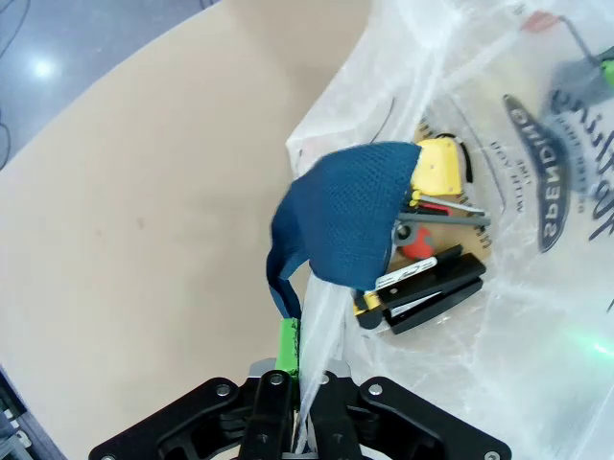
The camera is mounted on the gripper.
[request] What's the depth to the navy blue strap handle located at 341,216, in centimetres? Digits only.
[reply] 10.6
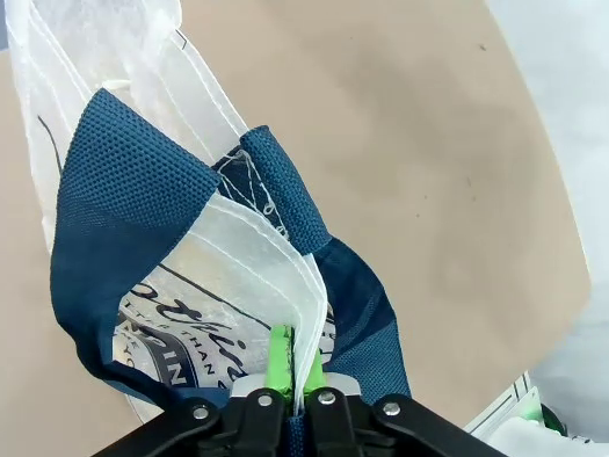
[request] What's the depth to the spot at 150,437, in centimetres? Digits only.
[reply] 8.7
